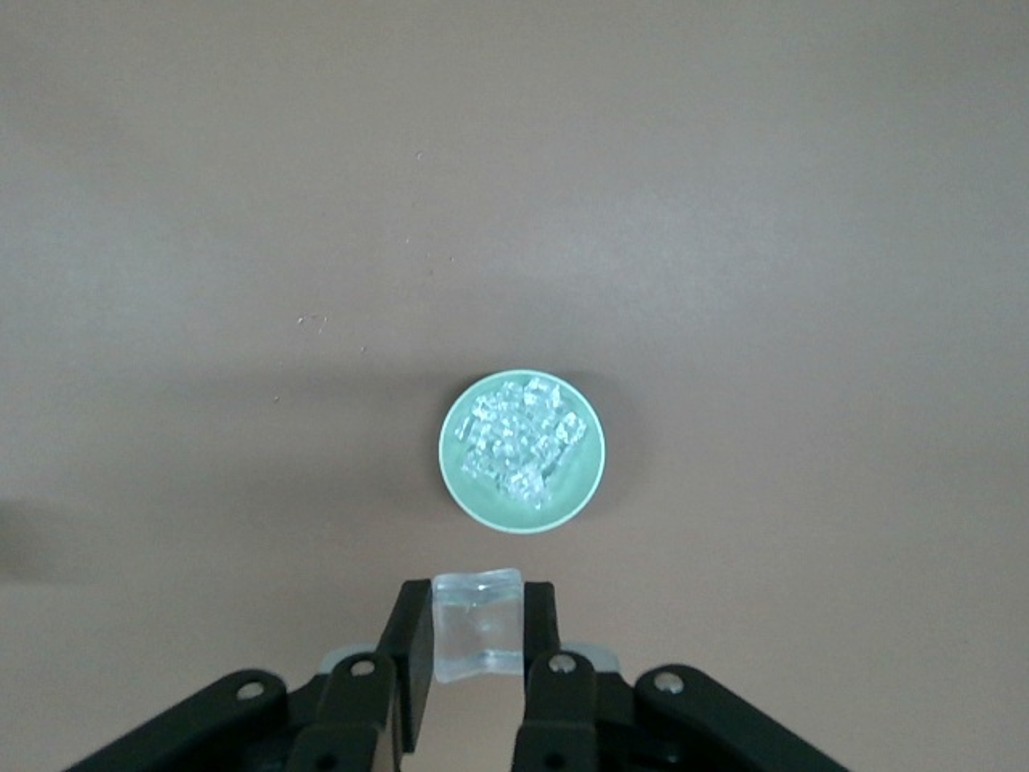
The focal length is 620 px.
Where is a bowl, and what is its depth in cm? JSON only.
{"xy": [524, 455], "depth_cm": 53.3}
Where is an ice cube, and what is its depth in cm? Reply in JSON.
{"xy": [476, 623], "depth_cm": 15.2}
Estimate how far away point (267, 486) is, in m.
0.571
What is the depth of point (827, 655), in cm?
57.4
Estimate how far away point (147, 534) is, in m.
0.581
